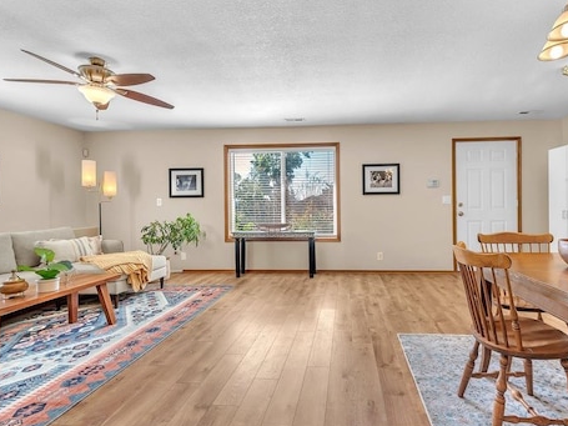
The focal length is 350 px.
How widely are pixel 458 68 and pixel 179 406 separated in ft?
11.2

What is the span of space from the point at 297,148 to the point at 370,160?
1180 mm

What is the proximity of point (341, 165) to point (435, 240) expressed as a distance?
1.89 meters

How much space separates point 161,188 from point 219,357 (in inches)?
162

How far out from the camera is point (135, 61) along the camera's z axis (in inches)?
126

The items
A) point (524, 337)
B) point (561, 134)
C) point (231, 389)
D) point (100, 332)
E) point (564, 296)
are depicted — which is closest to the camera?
point (564, 296)

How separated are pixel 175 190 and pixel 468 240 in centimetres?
481

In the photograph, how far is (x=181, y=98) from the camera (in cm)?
423

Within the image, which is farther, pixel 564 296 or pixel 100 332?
pixel 100 332

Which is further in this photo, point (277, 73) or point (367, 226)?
point (367, 226)

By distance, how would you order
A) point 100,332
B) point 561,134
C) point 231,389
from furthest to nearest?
1. point 561,134
2. point 100,332
3. point 231,389

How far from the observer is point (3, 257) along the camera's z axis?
3.99m

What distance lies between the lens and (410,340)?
267cm

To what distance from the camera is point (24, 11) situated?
95.9 inches

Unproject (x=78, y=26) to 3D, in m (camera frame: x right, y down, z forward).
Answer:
(-1.40, -1.29, 2.59)

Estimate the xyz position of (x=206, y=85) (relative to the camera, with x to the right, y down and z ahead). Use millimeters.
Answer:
(-784, -1330, 3768)

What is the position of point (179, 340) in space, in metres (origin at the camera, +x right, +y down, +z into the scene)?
(-0.82, 1.02, 2.95)

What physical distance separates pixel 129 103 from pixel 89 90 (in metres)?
1.45

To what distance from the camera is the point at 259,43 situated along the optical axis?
2.74 metres

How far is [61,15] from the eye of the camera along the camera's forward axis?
2.46m

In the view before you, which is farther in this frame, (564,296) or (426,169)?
(426,169)

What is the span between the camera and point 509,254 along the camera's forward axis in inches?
78.5

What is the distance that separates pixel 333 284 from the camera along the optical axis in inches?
187
